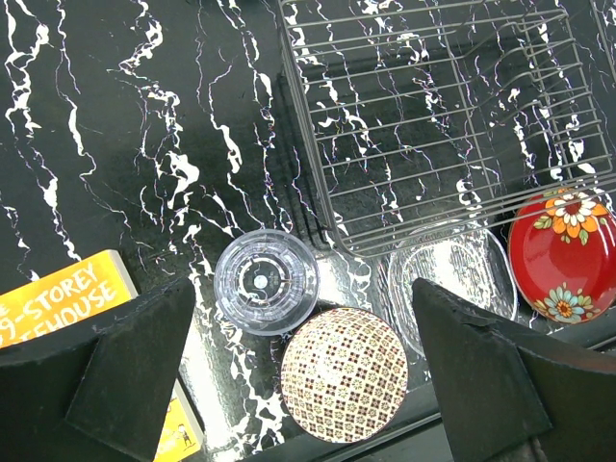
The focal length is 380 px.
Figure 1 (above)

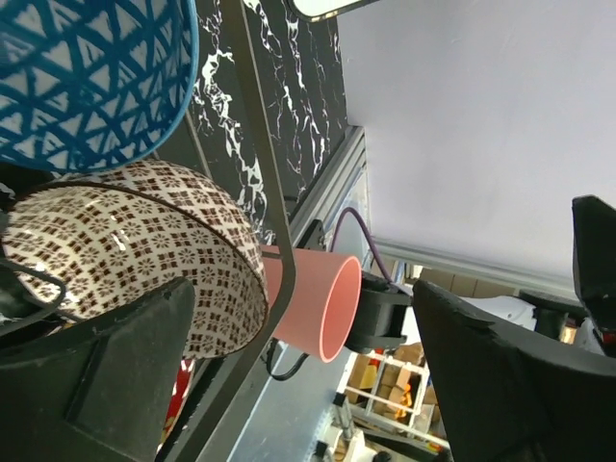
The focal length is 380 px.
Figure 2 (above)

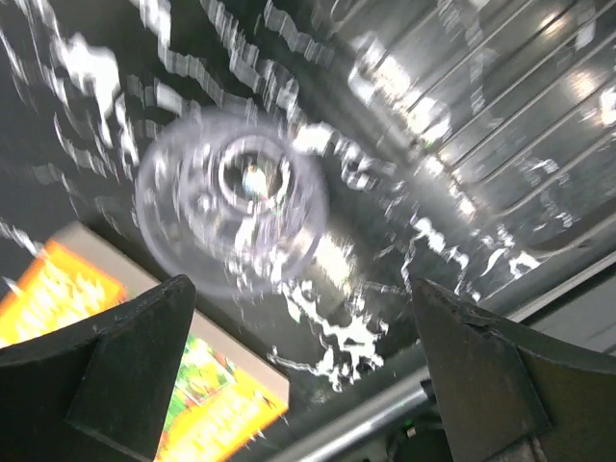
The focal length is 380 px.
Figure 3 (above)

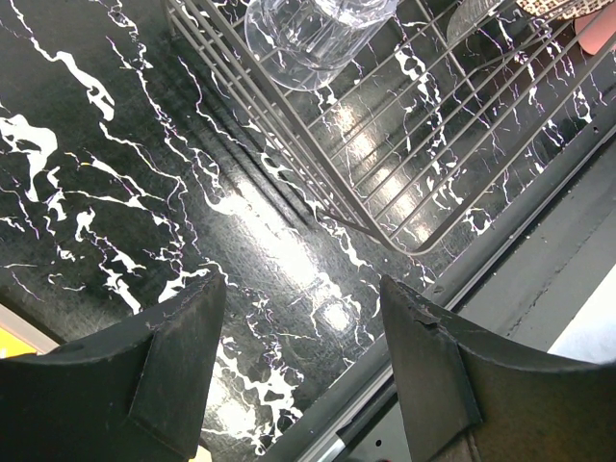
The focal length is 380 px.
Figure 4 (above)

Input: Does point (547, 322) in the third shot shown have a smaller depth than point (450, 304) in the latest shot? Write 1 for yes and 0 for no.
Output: 1
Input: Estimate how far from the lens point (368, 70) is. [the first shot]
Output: 42.9 cm.
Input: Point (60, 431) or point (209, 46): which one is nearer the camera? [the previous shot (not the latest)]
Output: Point (60, 431).
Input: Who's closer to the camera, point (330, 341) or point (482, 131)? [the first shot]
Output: Point (330, 341).
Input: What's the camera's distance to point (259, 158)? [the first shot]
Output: 39.5 cm.
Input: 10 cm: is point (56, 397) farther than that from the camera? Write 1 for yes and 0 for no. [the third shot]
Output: 0
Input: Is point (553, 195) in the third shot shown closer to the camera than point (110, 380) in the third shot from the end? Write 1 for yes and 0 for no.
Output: 0
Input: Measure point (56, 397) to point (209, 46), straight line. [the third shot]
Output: 21.2 cm.
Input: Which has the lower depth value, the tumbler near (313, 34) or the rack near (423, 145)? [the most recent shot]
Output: The tumbler.
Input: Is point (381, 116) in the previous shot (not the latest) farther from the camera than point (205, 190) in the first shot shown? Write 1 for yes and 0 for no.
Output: 0
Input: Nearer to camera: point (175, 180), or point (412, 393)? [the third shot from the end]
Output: Point (175, 180).
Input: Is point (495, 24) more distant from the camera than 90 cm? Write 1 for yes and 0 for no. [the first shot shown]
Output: 0
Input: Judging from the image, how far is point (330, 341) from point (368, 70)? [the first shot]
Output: 30.4 cm.
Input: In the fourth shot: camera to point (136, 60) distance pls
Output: 26.9 cm.
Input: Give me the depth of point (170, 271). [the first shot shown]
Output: 36.7 cm.
